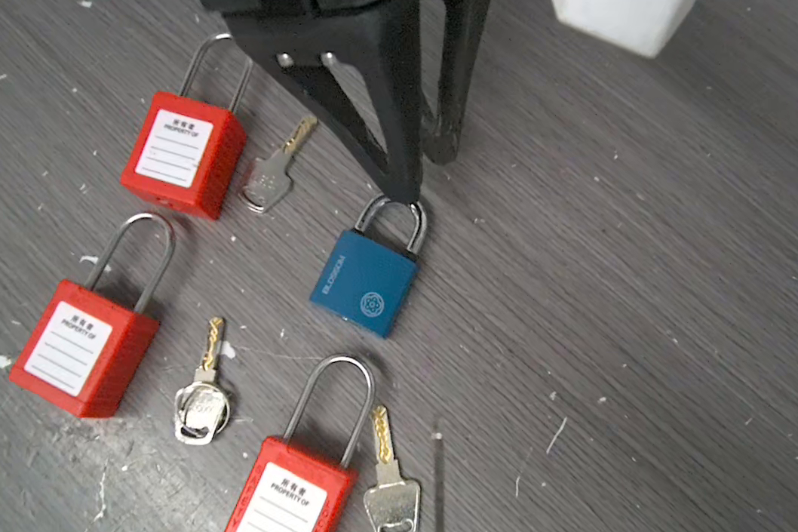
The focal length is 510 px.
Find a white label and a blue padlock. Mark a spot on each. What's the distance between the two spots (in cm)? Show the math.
White label: at (280, 518), depth: about 19.9 cm
Blue padlock: at (365, 279), depth: about 22.2 cm
Offset in the image plane: about 9.4 cm
Depth offset = 22.2 - 19.9 = 2.3 cm
Distance = sqrt(offset in the image plane^2 + depth offset^2) = sqrt(9.4^2 + 2.3^2) = 9.7 cm
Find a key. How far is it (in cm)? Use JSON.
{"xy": [391, 502], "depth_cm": 21.6}
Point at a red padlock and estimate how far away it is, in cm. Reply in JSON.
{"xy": [78, 361], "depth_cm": 21.4}
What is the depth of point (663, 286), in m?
0.23
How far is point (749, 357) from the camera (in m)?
0.22
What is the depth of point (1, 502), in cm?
22.4
